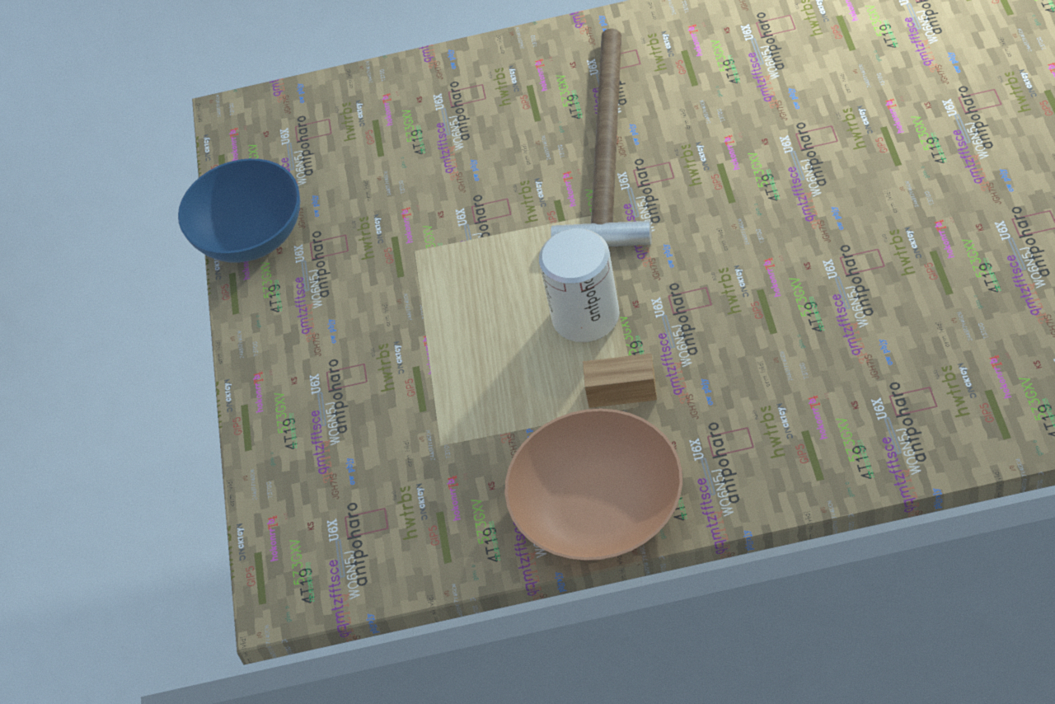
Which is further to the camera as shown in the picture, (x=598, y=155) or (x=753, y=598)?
(x=598, y=155)

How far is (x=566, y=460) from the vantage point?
193.7cm

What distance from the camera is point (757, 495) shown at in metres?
1.892

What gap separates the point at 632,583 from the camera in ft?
9.238

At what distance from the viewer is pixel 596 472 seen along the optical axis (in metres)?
1.931

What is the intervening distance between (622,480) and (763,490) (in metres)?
0.143

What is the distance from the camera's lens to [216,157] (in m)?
2.286

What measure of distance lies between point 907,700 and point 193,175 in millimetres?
2099

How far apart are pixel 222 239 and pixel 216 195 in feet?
0.181

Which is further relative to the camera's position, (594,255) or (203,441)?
(203,441)

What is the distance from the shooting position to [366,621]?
1870mm

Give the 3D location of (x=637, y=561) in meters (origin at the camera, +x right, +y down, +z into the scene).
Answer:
(0.109, 0.207, 1.866)

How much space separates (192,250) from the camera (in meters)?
3.345

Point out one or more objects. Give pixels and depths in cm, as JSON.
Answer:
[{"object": "can", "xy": [579, 284], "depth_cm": 195.4}, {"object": "bowl", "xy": [593, 484], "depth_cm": 192.3}]

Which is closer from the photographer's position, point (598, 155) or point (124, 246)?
point (598, 155)

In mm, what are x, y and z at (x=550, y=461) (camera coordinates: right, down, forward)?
(24, 112, 1933)

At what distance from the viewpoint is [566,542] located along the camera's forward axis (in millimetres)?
1879

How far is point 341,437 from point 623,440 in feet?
1.004
